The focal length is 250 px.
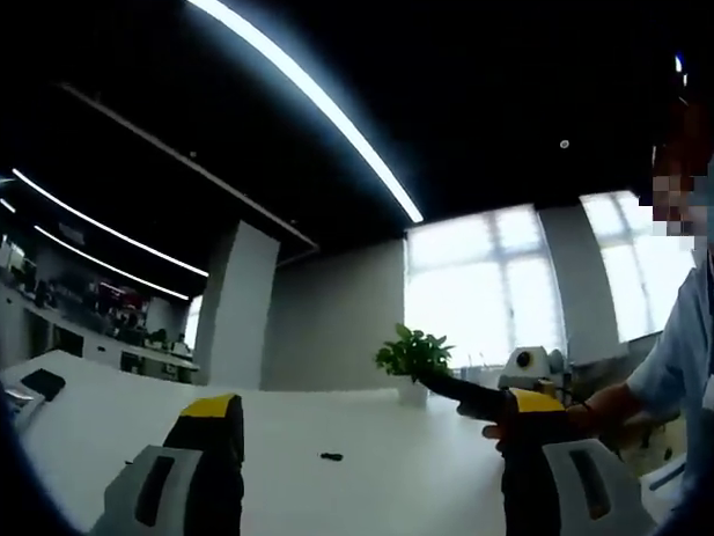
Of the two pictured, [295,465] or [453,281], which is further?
[453,281]

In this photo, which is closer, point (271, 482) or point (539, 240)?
point (271, 482)

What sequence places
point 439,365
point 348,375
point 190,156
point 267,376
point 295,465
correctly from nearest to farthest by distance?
1. point 295,465
2. point 439,365
3. point 190,156
4. point 348,375
5. point 267,376

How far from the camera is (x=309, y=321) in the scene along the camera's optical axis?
3420mm

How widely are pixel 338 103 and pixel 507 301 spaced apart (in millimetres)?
2324

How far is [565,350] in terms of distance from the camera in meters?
1.539

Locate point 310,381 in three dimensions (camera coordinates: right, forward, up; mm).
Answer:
(-635, 3010, -1512)

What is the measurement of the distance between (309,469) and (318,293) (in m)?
3.334

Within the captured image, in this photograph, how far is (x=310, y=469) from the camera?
9.28 inches

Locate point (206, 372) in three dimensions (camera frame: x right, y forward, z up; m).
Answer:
(-1.756, 2.257, -1.161)

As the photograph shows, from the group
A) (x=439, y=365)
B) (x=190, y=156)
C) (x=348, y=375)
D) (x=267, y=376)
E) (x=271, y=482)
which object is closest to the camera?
(x=271, y=482)

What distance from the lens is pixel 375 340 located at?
2733mm

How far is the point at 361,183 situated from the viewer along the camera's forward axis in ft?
8.702

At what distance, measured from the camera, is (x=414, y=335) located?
1078 mm

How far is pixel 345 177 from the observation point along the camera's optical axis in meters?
2.578

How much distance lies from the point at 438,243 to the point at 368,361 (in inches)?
63.36

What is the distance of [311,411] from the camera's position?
660 millimetres

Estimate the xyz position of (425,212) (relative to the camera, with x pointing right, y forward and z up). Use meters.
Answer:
(0.864, 2.999, 0.717)

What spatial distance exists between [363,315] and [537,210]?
8.007ft

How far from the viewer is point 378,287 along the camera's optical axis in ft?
9.835

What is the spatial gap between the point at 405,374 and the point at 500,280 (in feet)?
6.025

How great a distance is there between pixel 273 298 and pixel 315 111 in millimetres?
3165

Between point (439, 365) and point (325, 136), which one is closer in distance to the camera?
point (439, 365)
